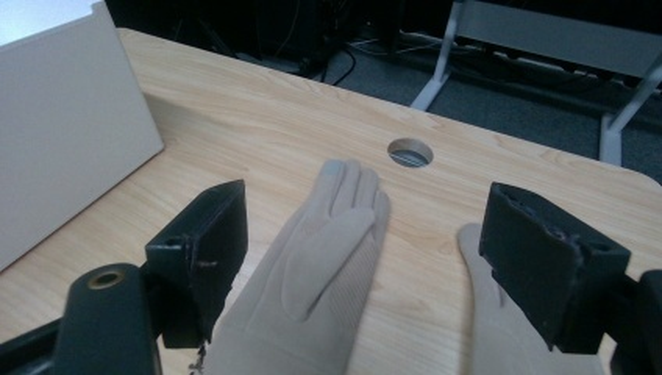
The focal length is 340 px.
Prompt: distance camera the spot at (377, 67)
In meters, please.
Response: 1.75

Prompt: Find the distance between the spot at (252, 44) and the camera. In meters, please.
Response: 1.54

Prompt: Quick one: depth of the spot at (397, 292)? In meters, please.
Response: 0.26

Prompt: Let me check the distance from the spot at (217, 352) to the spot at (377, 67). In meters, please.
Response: 1.72

